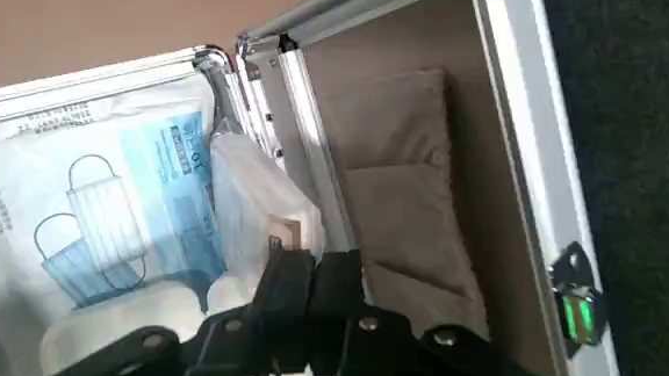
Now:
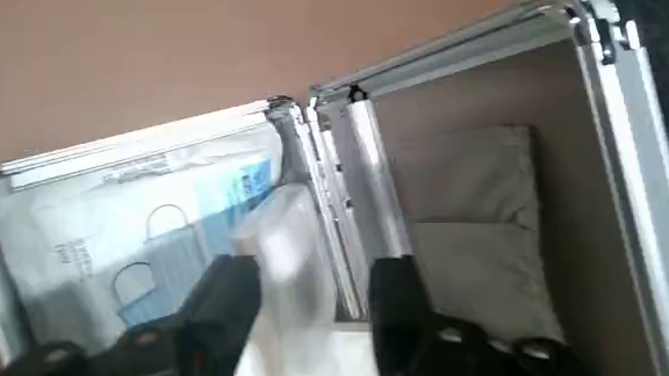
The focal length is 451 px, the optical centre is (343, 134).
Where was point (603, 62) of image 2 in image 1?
out of view
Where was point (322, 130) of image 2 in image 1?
[251, 79]
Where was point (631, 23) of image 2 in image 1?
out of view
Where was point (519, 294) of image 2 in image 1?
[435, 231]
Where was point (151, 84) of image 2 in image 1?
[79, 36]
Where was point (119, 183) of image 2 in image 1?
[36, 133]
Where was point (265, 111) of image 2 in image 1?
[193, 61]
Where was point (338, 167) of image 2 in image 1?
[268, 117]
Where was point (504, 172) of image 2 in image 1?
[420, 114]
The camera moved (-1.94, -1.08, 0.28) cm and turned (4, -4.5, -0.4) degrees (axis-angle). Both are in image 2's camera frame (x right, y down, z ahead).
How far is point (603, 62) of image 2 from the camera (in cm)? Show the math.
Same point in image 1: out of view, so can't triangulate
Estimated depth ≈ 12.2 cm
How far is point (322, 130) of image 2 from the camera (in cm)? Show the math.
Same point in image 1: (251, 79)
Lens distortion: small
Without the rotation = (251, 79) rotated by (-4, 4.5, 0.4) degrees = (288, 111)
Disparity in x = 288 - 322 = -34 px
Pixels from centre = 288 - 343 = -55 px
Depth = (focal length · move right - pixels from centre · move ahead) / disparity = (451 · (-1.94) - (-55) · 0.28) / (-34) = (-874.94 - (-15.4)) / (-34) = -859.54 / (-34) = 25.3 cm
